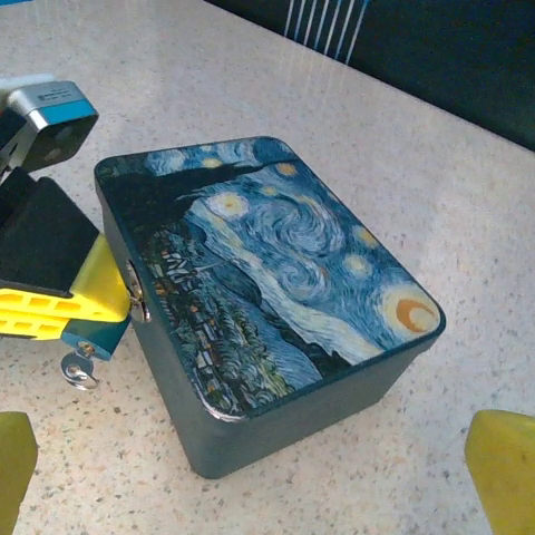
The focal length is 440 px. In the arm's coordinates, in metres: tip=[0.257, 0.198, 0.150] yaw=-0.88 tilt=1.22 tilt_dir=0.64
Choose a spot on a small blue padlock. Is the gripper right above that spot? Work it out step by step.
Small blue padlock: pixel (93, 338)
Where the gripper would land: below the picture
Gap right in the picture ≈ -0.059 m
Gap up in the picture ≈ 0.075 m
Picture right, in the arm's axes = (cos(yaw), sin(yaw)) = (cos(-0.88), sin(-0.88)) = (0.637, -0.771)
Picture up, in the arm's axes = (-sin(yaw), cos(yaw)) = (0.771, 0.637)
Move = gap right × picture right + gap up × picture up = -0.059 × (0.637, -0.771) + 0.075 × (0.771, 0.637) = (0.020, 0.093) m
Goal = tip + move = (0.257, 0.198) + (0.020, 0.093) = (0.277, 0.291) m
Length of the move = √(0.020² + 0.093²) = 0.095 m
Lined up (within 0.02 m)? 0.095 ≥ 0.02, so no
